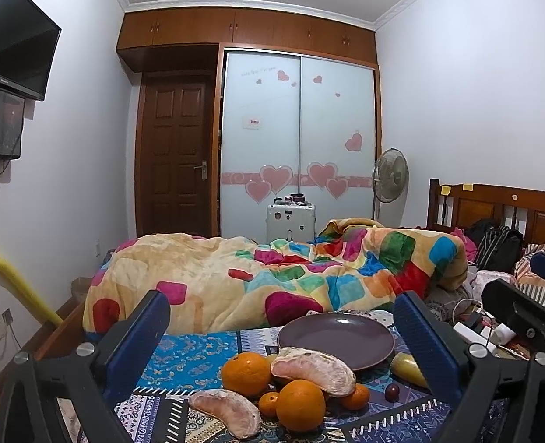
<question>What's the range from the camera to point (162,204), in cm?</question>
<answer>I'd estimate 272.0cm.</answer>
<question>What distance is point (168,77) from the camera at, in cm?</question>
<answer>Estimated at 251.5cm.</answer>
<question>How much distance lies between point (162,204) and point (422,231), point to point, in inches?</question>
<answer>I'd say 100.4in.</answer>
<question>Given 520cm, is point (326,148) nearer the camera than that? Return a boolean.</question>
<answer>true</answer>
